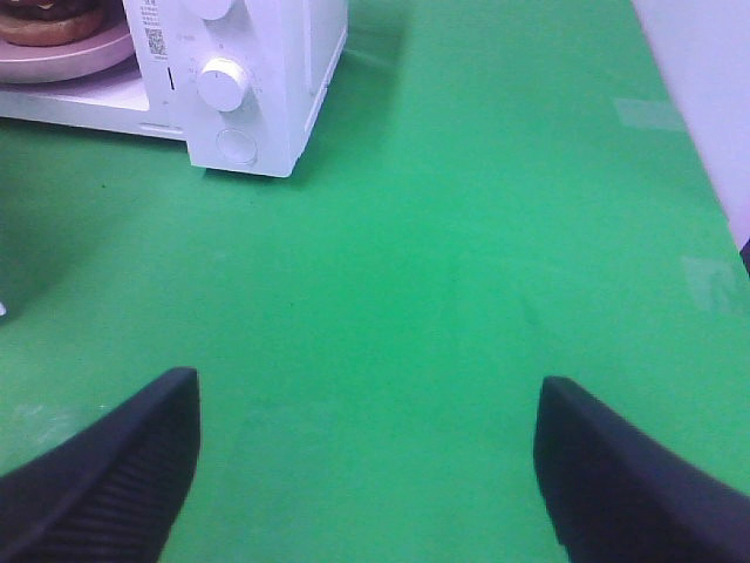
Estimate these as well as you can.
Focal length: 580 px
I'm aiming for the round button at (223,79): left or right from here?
Left.

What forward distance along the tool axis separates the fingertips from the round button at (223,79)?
Around 36.1 cm.

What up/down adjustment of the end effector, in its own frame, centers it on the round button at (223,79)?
4.1 cm up.

